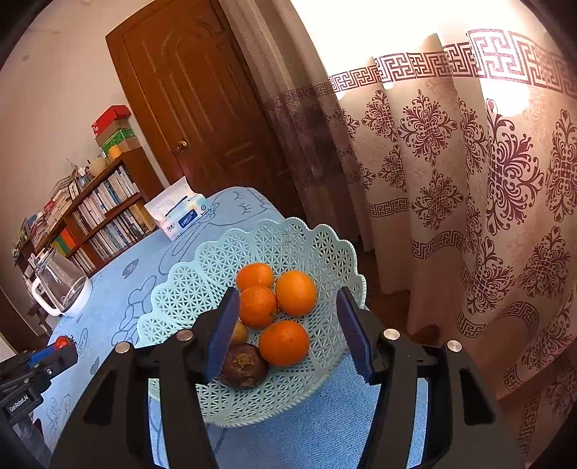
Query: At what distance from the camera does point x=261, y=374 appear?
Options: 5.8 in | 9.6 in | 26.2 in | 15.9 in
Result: 5.8 in
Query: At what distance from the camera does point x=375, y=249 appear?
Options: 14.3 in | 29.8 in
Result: 29.8 in
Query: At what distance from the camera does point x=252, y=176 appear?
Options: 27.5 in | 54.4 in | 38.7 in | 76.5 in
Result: 54.4 in
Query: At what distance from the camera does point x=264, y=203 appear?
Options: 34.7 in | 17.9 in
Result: 17.9 in
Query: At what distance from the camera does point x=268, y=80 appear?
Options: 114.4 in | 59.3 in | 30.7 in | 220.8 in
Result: 30.7 in
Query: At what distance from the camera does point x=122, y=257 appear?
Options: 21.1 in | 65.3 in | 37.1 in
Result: 21.1 in
